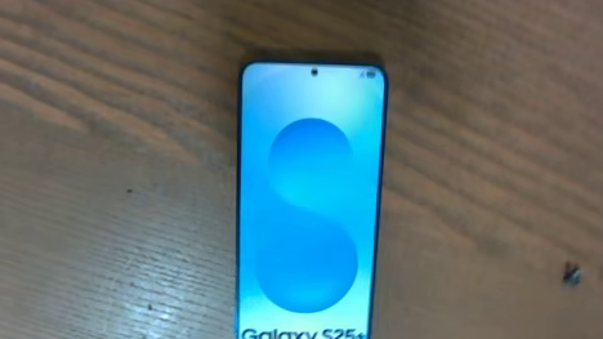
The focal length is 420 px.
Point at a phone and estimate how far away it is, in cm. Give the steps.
Pixel: (312, 103)
Edge pixels: (237, 208), (378, 213)
Span in the image = √((378 − 237)² + (213 − 208)²) = 141 px
True span ≈ 7.4 cm
Depth = focal length × true span / span in the image = 420 × 7.4 / 141 = 22.0 cm
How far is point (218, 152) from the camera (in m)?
0.219
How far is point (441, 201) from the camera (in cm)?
23.2
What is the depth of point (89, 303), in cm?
22.9
